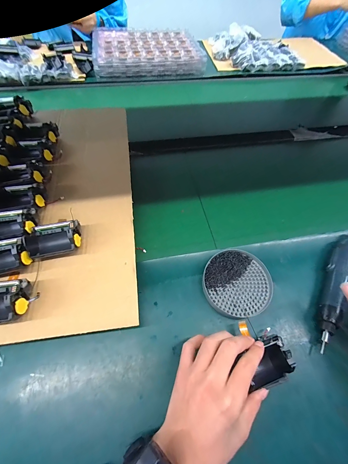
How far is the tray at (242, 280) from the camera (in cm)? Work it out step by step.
Opposite edges: (237, 249), (237, 319)
Real span ≈ 12.1 cm
Span in the image = 319 − 249 = 70 px
Focal length ≈ 230 px
Distance = focal length × real span ÷ span in the image = 230 × 12.1 ÷ 70 = 39.8 cm
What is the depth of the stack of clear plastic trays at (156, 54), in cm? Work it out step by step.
Opposite edges: (92, 54), (206, 54)
Real span ≈ 41.3 cm
Span in the image = 206 − 92 = 114 px
Distance = focal length × real span ÷ span in the image = 230 × 41.3 ÷ 114 = 83.3 cm
